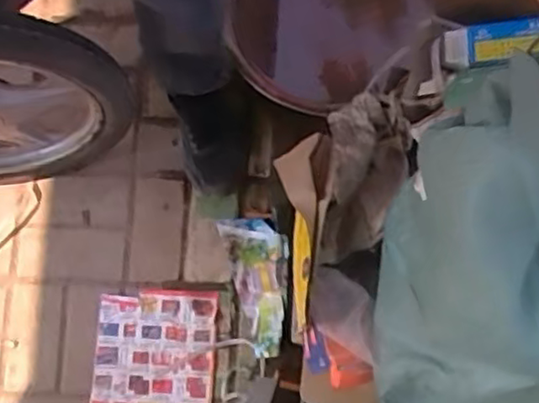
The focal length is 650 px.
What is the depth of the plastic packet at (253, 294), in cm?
113.1
